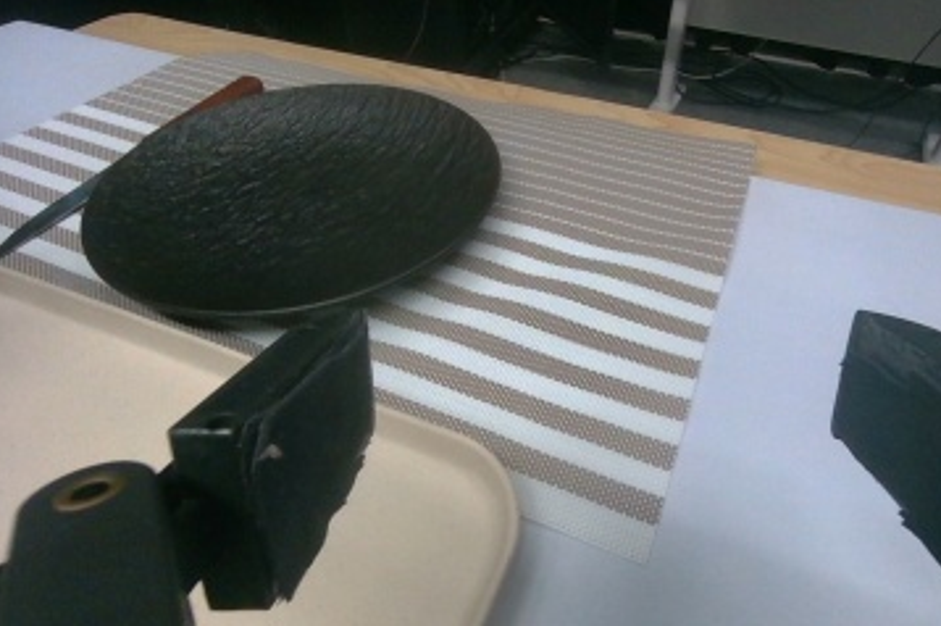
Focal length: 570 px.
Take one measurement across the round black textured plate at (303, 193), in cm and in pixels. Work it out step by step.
Real size ~ 20.2 cm
Edge pixels: (82, 243), (497, 159)
Apparent size = sqrt((497 - 82)**2 + (243 - 159)**2) = 423 px
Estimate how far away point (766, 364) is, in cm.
24.9
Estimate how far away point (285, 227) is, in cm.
29.4
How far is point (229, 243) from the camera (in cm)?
28.3
